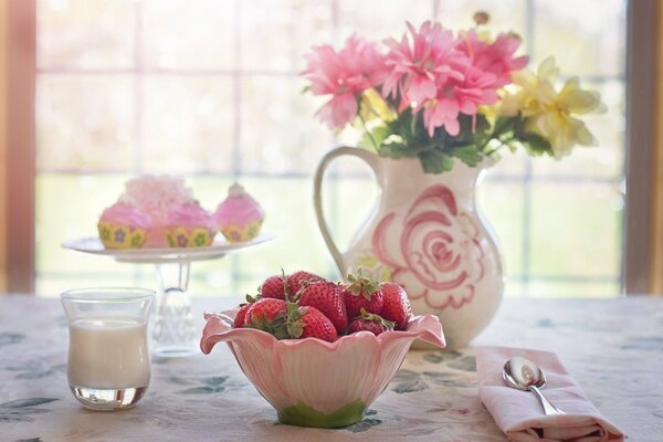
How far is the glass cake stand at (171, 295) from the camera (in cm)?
136.3
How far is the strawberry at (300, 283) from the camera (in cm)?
114.2
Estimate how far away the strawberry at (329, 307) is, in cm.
109.2
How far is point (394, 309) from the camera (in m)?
1.121
